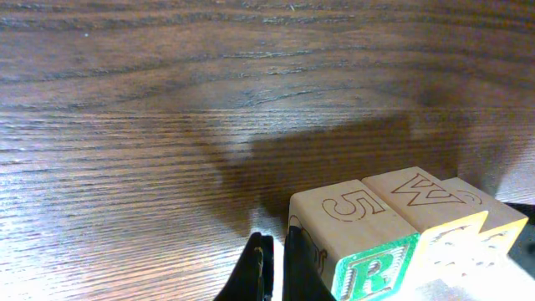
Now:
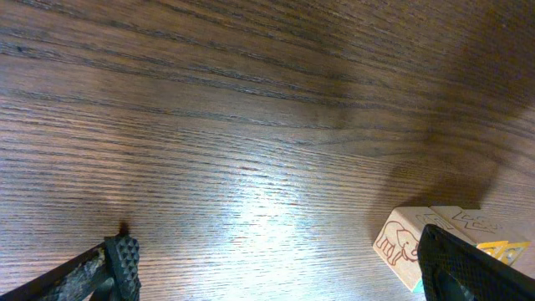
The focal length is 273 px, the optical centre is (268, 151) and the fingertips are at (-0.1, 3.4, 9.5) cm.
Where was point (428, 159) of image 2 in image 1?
[358, 95]
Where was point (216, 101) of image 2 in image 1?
out of view
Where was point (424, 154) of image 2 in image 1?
[347, 88]
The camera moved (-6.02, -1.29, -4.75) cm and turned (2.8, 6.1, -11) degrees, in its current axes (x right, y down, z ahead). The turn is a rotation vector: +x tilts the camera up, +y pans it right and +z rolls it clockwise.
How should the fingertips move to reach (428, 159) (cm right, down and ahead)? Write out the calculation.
In image 1: (358, 95)
Lens distortion: small
Corrected for the turn = (358, 95) rotated by (-2.8, -6.1, 11) degrees = (334, 125)
Parallax in x = 334 - 428 = -94 px
Pixels from centre = 334 - 268 = 66 px
Depth = (focal length * move right - pixels from centre * move ahead) / parallax = (273 * (-6.02) - 66 * (-4.75)) / (-94) = (-1643.46 - (-313.5)) / (-94) = -1329.96 / (-94) = 14.1 cm
Right of the camera = (x - centre x) * depth / focal length = (428 - 268) * 14.1 / 273 = 8.3 cm
Down from the camera = (y - centre y) * depth / focal length = (159 - 151) * 14.1 / 273 = 0.4 cm
From the fingertips = (right, down, depth) - fingertips = (8.3, 0.4, 14.1) - (-0.1, 3.4, 9.5) = (8.4, -3.0, 4.6) cm
Between the fingers? no
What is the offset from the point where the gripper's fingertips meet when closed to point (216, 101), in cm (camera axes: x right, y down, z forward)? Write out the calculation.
In image 1: out of view, so can't triangulate
Estimated depth ~ 8.6 cm
Right of the camera = (x - centre x) * depth / focal length = (216 - 268) * 8.6 / 273 = -1.6 cm
Down from the camera = (y - centre y) * depth / focal length = (101 - 151) * 8.6 / 273 = -1.6 cm
From the fingertips = (right, down, depth) - fingertips = (-1.6, -1.6, 8.6) - (-0.1, 3.4, 9.5) = (-1.5, -5.0, -0.9) cm
Between the fingers? no
